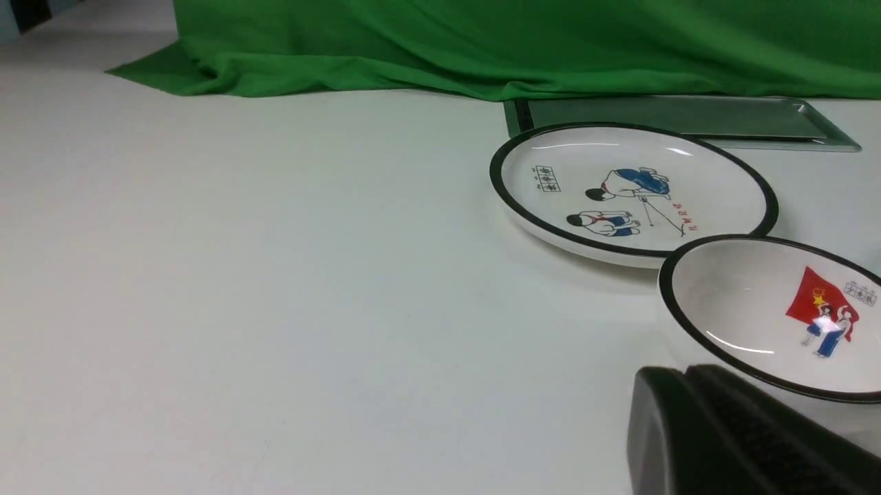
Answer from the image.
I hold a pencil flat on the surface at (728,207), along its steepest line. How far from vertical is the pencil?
about 68°

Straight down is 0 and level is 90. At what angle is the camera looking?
about 55°

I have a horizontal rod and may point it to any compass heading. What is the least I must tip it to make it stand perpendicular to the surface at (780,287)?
about 23°

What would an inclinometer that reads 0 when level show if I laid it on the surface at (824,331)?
about 46°

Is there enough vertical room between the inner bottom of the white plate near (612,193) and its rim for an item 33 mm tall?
no

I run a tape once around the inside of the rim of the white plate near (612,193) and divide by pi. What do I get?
about 178 mm

